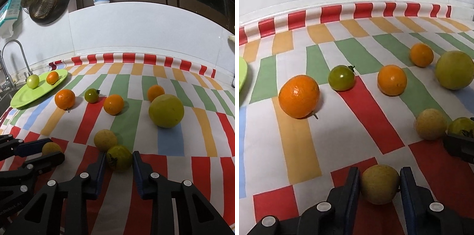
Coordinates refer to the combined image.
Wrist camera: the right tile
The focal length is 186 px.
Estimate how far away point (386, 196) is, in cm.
10.5
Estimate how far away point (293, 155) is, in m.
0.143
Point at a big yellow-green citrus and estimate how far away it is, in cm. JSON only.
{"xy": [455, 69], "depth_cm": 19.2}
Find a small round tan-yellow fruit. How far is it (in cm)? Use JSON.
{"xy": [380, 184], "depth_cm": 10.5}
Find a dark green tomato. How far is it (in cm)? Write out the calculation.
Pixel: (342, 77)
Edge pixels: (328, 78), (355, 78)
Size in the image = 355 - 328 = 27 px
True size ~ 2.9 cm
Depth = focal length * true size / size in the image = 186 * 2.9 / 27 = 20.0 cm
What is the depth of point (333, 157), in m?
0.145
